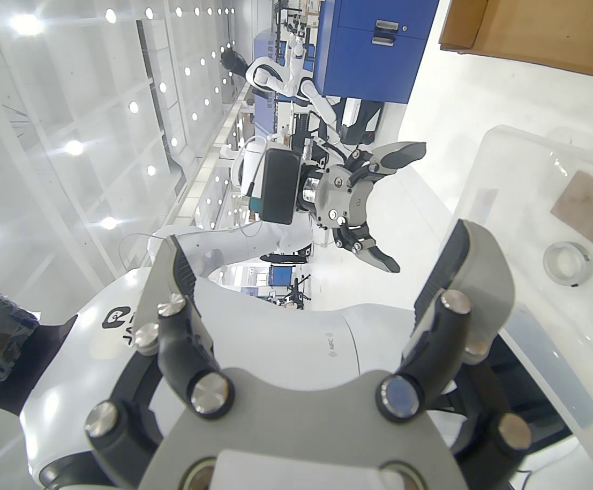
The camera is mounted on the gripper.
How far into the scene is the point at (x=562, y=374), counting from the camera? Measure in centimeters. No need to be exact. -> 27 centimeters
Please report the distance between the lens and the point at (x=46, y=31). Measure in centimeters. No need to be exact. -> 247 centimeters
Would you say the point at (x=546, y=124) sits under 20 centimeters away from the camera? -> Nope
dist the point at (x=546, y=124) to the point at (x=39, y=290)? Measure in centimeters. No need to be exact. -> 420 centimeters
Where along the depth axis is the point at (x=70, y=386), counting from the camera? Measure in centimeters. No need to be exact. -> 34 centimeters
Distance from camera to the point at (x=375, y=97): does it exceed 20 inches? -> Yep
